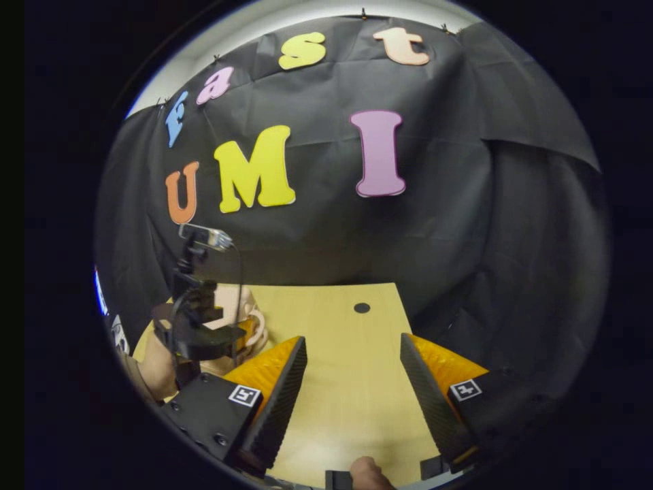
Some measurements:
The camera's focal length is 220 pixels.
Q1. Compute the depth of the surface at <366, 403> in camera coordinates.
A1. 0.368 metres

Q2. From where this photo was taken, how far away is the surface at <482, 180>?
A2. 0.645 metres

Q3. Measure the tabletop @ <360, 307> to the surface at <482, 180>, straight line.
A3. 0.688 metres

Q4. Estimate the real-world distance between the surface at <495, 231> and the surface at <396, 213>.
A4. 0.408 metres

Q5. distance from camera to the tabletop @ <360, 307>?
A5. 0.711 metres

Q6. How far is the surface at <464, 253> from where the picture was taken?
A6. 0.759 metres

